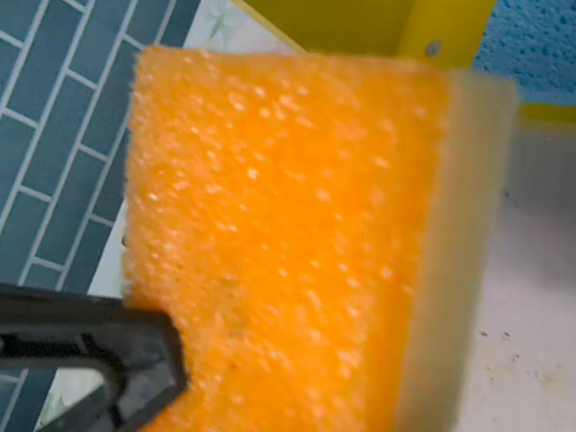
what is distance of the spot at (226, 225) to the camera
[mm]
It's 90 mm away.

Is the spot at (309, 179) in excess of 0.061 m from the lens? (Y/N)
Y

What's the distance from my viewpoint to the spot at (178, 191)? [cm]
Approximately 9.6 cm.

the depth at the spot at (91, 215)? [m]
That's 0.684 m.

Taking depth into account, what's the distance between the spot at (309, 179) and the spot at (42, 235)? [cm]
Around 63.7 cm.

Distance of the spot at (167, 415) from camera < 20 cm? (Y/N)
Y

